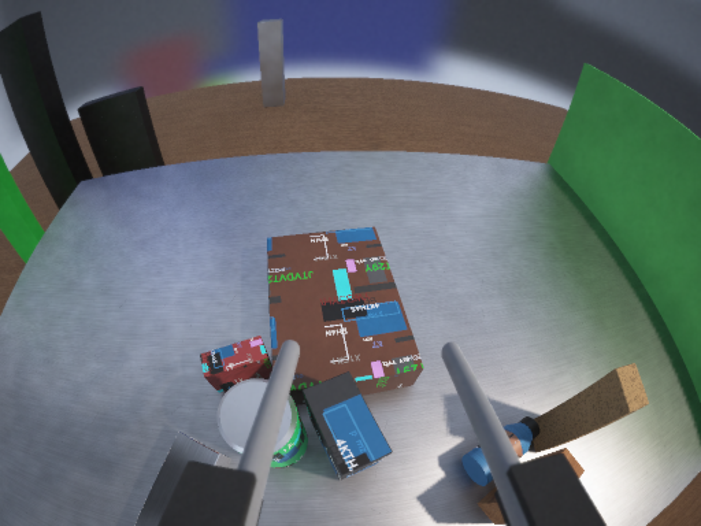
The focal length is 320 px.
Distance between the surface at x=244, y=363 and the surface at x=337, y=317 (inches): 4.6
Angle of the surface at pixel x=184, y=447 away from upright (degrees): 90
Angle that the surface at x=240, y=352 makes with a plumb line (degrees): 90
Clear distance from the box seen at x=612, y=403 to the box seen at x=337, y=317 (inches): 6.5
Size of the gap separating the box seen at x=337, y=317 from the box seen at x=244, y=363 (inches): 0.2
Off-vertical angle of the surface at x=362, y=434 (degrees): 90
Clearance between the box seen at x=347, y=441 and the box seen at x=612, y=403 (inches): 7.9
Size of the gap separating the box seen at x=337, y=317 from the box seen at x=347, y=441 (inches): 0.3
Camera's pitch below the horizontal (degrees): 49
